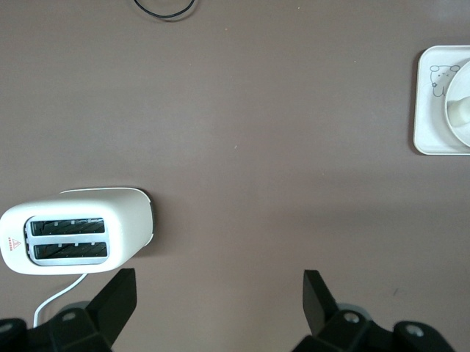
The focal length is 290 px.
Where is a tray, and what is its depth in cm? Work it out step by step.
Pixel: (433, 110)
Edges: (441, 45), (441, 154)
Span in the image = 154 - 45 = 109 px
True span ≈ 22.2 cm
Depth = focal length · true span / span in the image = 290 · 22.2 / 109 = 59.1 cm
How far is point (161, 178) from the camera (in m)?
0.623
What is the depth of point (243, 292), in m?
0.643
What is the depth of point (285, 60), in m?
0.593
